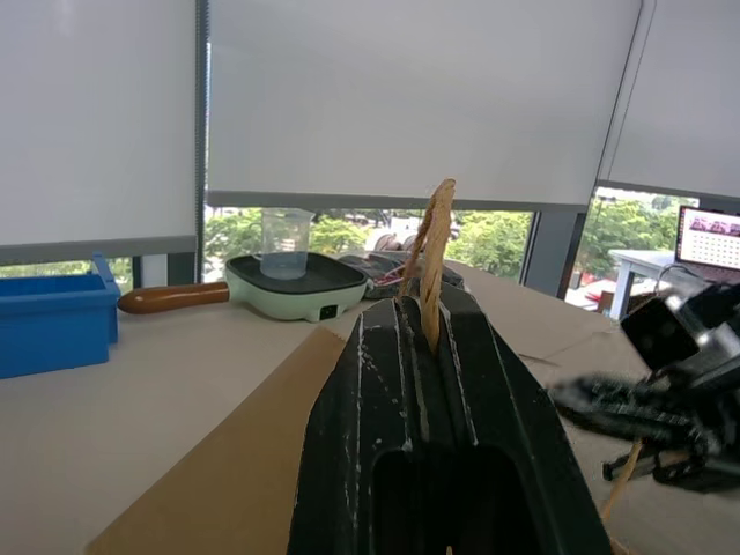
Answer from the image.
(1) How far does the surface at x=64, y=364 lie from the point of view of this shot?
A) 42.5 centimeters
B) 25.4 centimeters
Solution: A
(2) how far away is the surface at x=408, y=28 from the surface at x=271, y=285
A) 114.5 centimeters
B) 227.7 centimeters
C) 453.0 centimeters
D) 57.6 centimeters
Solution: D
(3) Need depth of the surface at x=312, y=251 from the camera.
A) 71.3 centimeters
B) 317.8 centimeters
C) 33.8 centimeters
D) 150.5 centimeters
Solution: A
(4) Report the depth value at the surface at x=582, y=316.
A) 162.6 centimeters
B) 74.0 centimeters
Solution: B
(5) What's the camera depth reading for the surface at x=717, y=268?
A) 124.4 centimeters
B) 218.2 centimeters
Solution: A
